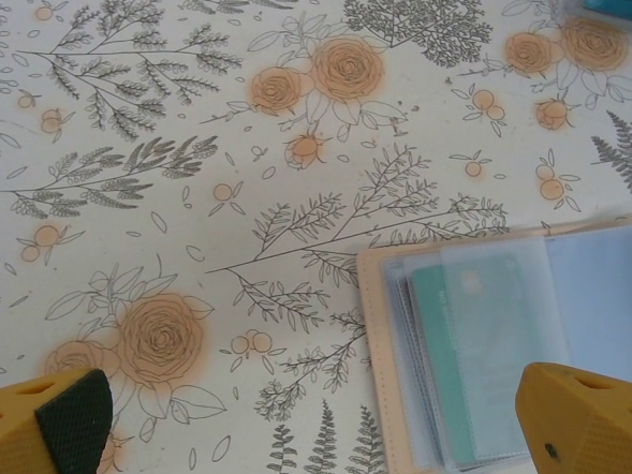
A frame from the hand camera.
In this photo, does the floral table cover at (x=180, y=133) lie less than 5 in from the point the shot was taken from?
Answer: Nope.
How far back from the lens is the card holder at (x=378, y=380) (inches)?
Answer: 7.8 in.
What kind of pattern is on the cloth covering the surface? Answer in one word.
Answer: Floral
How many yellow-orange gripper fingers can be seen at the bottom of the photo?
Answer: There are two yellow-orange gripper fingers.
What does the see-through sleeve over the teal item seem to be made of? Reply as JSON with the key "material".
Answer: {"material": "plastic"}
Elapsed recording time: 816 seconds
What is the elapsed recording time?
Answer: The elapsed recording time is 816 seconds.
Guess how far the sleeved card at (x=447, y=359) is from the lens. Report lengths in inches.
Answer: 7.7 in.
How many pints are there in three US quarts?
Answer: Six pints
